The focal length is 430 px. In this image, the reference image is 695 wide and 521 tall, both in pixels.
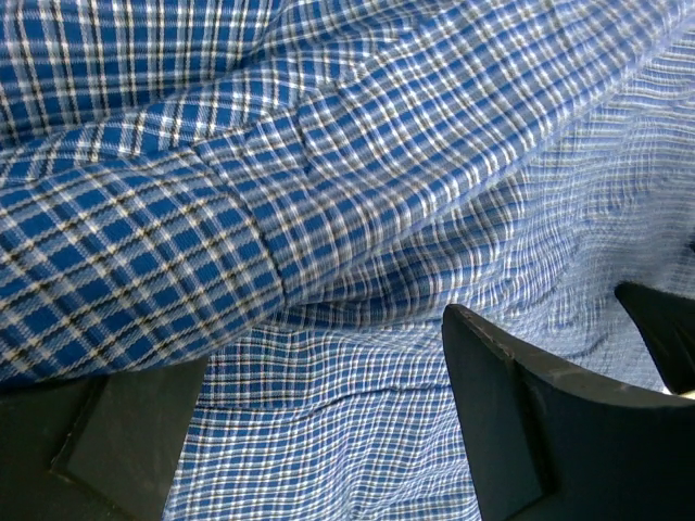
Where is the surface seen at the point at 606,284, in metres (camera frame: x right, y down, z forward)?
(0.182, 0.014, 0.287)

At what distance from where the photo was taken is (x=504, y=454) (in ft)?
0.307

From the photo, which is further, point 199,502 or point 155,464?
point 199,502

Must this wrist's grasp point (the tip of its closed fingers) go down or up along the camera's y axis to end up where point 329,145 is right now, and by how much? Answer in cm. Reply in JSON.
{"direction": "up", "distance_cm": 4.8}

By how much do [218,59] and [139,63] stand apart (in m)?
0.020

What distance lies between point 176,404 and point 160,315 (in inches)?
1.90

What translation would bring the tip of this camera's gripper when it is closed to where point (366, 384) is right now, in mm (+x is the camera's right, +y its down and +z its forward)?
(17, 33, 29)

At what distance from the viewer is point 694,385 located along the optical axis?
0.867 ft

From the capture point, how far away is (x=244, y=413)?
15.3cm

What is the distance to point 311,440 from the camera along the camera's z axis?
6.67 inches

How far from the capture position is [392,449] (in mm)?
208

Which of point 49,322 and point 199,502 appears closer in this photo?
point 49,322

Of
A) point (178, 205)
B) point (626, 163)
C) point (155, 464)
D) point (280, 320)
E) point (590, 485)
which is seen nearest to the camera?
point (590, 485)

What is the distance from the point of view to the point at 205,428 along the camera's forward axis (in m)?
0.146

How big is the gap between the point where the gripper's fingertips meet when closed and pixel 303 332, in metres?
0.011

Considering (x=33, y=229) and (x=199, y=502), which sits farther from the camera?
(x=199, y=502)

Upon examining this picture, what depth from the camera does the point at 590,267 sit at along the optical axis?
268 mm

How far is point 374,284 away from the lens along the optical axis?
15.2cm

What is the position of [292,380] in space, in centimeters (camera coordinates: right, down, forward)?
(-1.7, 4.3, 15.8)

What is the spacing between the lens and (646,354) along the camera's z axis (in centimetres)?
36.3

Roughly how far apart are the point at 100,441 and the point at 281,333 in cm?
7.3

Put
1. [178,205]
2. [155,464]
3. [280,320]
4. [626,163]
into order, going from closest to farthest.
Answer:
[178,205] < [155,464] < [280,320] < [626,163]

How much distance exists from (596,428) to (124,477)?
0.094 meters

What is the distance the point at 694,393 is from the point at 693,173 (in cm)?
14.9

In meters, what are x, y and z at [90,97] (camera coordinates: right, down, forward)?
(-0.063, -0.043, 0.107)

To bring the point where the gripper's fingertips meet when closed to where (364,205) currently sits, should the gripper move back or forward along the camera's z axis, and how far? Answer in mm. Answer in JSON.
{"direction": "back", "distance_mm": 42}
